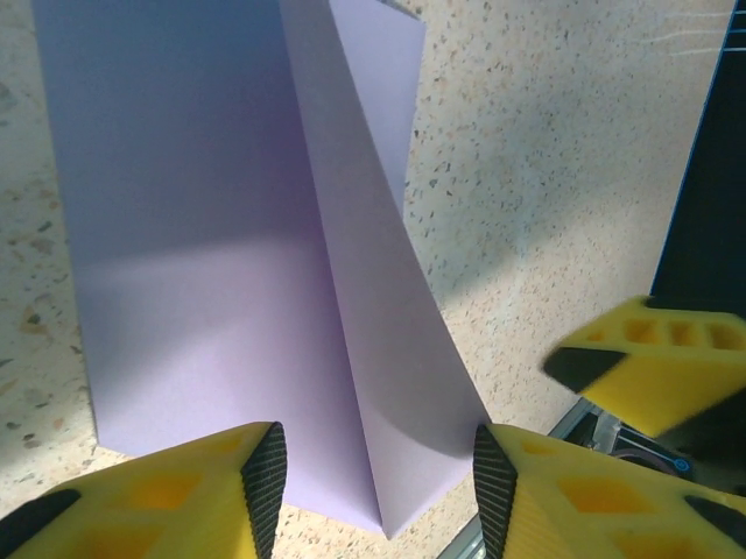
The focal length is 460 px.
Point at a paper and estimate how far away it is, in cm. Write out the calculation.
Pixel: (231, 133)
Opposite edges: (76, 288), (407, 239)
Size in pixels = √((407 - 76)² + (288 - 239)²) = 335 px
Actual size ≈ 6.6 cm
Depth = focal length × actual size / size in pixels = 460 × 6.6 / 335 = 9.1 cm
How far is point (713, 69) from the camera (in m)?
0.471
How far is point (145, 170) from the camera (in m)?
0.091
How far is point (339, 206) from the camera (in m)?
0.088
